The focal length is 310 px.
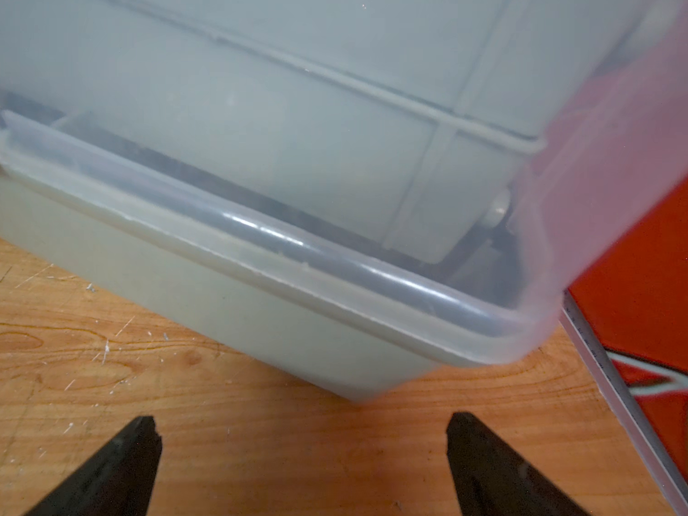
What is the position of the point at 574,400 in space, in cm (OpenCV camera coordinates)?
(14.9, 8.8, 22.5)

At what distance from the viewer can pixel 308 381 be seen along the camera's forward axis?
17.9 centimetres

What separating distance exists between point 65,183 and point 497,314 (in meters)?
0.12

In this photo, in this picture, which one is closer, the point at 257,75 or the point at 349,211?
the point at 257,75

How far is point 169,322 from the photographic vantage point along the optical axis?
0.18m

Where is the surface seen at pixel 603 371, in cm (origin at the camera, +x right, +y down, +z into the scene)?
(19.2, 8.0, 26.1)

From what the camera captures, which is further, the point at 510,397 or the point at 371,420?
the point at 510,397

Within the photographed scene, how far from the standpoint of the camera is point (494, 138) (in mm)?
70

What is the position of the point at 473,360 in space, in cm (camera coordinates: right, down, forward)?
(3.2, 2.4, 8.2)

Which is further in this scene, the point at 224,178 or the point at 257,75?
the point at 224,178

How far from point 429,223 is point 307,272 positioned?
0.04 m

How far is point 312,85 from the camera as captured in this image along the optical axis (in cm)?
7.2

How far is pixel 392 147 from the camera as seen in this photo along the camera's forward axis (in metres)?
0.08

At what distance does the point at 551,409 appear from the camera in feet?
0.71

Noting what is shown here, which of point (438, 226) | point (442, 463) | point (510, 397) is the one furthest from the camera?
point (510, 397)

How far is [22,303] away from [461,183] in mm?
236

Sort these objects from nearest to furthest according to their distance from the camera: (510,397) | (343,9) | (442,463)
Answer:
(343,9), (442,463), (510,397)

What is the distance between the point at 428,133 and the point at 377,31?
23 mm

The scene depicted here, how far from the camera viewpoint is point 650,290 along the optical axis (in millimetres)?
268

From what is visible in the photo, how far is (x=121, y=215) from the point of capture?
0.08 m

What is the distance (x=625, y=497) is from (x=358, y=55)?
25.9 cm

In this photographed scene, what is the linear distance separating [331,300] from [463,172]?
0.04 metres

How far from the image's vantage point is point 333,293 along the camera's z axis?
0.08 m
